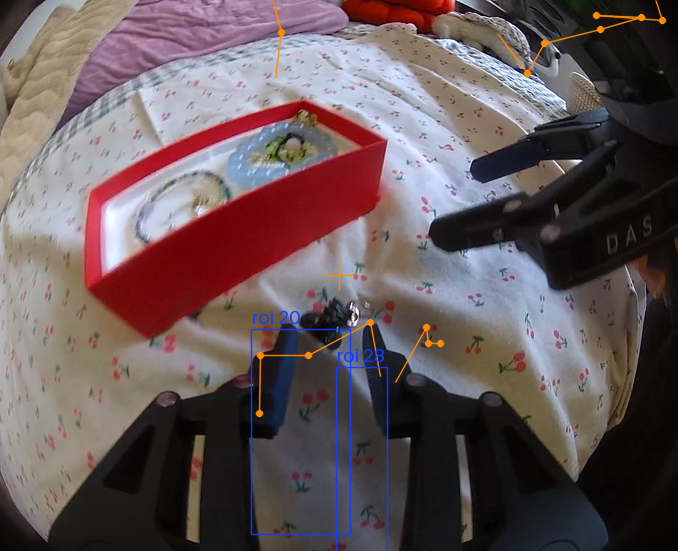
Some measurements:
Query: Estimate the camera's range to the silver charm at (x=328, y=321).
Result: 129 millimetres.
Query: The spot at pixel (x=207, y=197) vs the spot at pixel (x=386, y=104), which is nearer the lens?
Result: The spot at pixel (x=207, y=197).
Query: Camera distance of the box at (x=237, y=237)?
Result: 121 millimetres.
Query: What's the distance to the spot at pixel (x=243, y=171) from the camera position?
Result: 145 millimetres.
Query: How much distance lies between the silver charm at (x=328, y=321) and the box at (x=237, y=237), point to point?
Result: 61 millimetres.
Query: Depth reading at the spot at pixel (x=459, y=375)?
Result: 123 millimetres.
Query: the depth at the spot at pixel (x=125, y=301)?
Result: 96 millimetres.
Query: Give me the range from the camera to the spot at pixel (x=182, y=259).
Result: 105 millimetres.
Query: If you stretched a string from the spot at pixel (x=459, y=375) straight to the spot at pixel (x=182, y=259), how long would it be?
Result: 154 millimetres.
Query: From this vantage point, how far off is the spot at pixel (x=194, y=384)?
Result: 115 millimetres.
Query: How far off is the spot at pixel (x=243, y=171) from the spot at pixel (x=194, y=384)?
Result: 126 millimetres.
